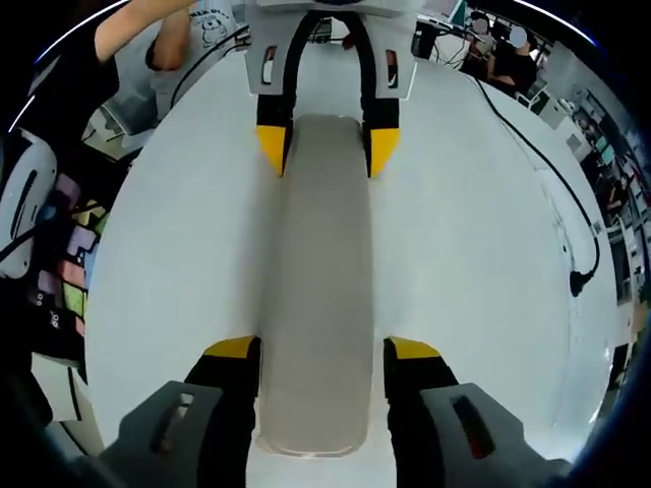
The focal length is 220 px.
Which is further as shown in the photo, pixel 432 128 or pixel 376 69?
pixel 432 128

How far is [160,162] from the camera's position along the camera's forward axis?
18.0cm

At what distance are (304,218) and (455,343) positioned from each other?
13.4 centimetres

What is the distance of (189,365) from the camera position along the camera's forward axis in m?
0.110

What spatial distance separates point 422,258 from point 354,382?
0.098 meters

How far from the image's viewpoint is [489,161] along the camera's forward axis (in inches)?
7.45

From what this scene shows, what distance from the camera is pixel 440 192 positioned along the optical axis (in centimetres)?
16.5

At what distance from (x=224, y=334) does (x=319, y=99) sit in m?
0.257

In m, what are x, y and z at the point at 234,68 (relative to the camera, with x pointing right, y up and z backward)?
(-0.163, 0.325, -0.274)

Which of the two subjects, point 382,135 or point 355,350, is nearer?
point 355,350

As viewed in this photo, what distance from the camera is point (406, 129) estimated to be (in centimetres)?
19.6

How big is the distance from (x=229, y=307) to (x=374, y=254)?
0.104m

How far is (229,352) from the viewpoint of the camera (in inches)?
3.19

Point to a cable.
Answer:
(577, 195)

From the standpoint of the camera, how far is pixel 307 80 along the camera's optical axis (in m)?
0.236

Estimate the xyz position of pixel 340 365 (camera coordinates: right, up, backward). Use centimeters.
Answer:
(0.8, -5.6, -8.7)

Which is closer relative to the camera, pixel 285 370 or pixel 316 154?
pixel 285 370

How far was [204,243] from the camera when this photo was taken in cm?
14.4

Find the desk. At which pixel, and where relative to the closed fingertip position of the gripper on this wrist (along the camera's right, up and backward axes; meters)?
(478, 284), offset (0.112, 0.023, -0.007)

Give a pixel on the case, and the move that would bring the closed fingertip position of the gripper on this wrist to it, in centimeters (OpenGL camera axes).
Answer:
[320,275], offset (-1.2, 4.0, 2.1)
